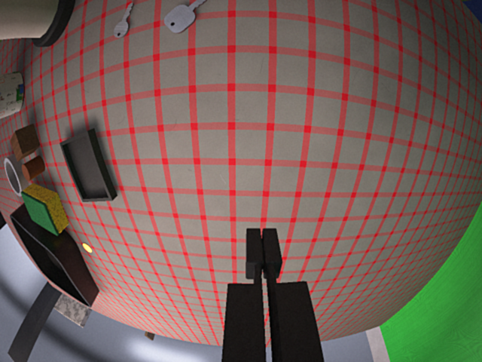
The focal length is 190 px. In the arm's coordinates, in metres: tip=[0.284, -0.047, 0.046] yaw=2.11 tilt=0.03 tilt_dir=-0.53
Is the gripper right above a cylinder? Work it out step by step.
Cylinder: at (33, 167)
Spot straight below the gripper: (256, 172)
Offset right in the picture ≈ -0.343 m
Offset up in the picture ≈ 0.019 m
Picture right, in the arm's axes = (cos(yaw), sin(yaw)) = (cos(2.11), sin(2.11)) = (-0.513, 0.858)
Picture up, in the arm's axes = (-sin(yaw), cos(yaw)) = (-0.858, -0.513)
Move = offset right × picture right + offset up × picture up = -0.343 × (-0.513, 0.858) + 0.019 × (-0.858, -0.513) = (0.160, -0.304) m
New position = tip + move = (0.284, -0.047) + (0.160, -0.304) = (0.444, -0.351) m
Length of the move = √(0.160² + (-0.304)²) = 0.344 m
Lined up (within 0.02 m)? 0.344 ≥ 0.02, so no
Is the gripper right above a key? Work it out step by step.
Key: at (182, 16)
Spot straight below the gripper: (256, 172)
Offset right in the picture ≈ -0.066 m
Offset up in the picture ≈ 0.150 m
Picture right, in the arm's axes = (cos(yaw), sin(yaw)) = (cos(2.11), sin(2.11)) = (-0.513, 0.858)
Picture up, in the arm's axes = (-sin(yaw), cos(yaw)) = (-0.858, -0.513)
Move = offset right × picture right + offset up × picture up = -0.066 × (-0.513, 0.858) + 0.150 × (-0.858, -0.513) = (-0.095, -0.134) m
New position = tip + move = (0.284, -0.047) + (-0.095, -0.134) = (0.189, -0.181) m
Length of the move = √((-0.095)² + (-0.134)²) = 0.164 m
Lined up (within 0.02 m)? 0.164 ≥ 0.02, so no
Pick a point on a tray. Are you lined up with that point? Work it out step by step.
Tray: at (87, 168)
Spot straight below the gripper: (256, 172)
Offset right in the picture ≈ -0.214 m
Offset up in the picture ≈ 0.005 m
Picture right, in the arm's axes = (cos(yaw), sin(yaw)) = (cos(2.11), sin(2.11)) = (-0.513, 0.858)
Picture up, in the arm's axes = (-sin(yaw), cos(yaw)) = (-0.858, -0.513)
Move = offset right × picture right + offset up × picture up = -0.214 × (-0.513, 0.858) + 0.005 × (-0.858, -0.513) = (0.105, -0.186) m
New position = tip + move = (0.284, -0.047) + (0.105, -0.186) = (0.389, -0.233) m
Length of the move = √(0.105² + (-0.186)²) = 0.214 m
Lined up (within 0.02 m)? 0.214 ≥ 0.02, so no
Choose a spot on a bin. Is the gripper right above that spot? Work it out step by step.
Bin: at (62, 252)
Spot straight below the gripper: (256, 172)
Offset right in the picture ≈ -0.363 m
Offset up in the picture ≈ -0.152 m
Picture right, in the arm's axes = (cos(yaw), sin(yaw)) = (cos(2.11), sin(2.11)) = (-0.513, 0.858)
Picture up, in the arm's axes = (-sin(yaw), cos(yaw)) = (-0.858, -0.513)
Move = offset right × picture right + offset up × picture up = -0.363 × (-0.513, 0.858) + (-0.152) × (-0.858, -0.513) = (0.317, -0.233) m
New position = tip + move = (0.284, -0.047) + (0.317, -0.233) = (0.601, -0.280) m
Length of the move = √(0.317² + (-0.233)²) = 0.393 m
Lined up (within 0.02 m)? 0.393 ≥ 0.02, so no
